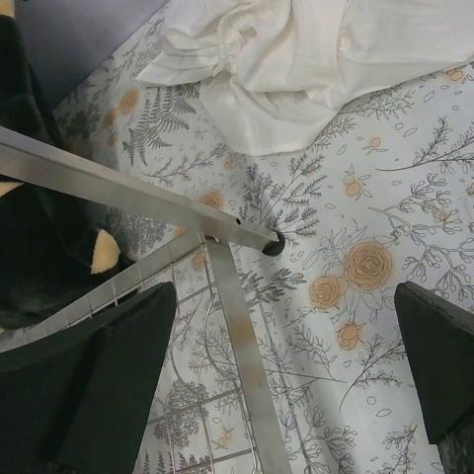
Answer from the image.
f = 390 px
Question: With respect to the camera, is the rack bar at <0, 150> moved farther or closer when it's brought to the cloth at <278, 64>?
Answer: farther

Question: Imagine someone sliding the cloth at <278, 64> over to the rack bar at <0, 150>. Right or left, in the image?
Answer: left

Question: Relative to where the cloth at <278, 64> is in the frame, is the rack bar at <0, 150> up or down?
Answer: down

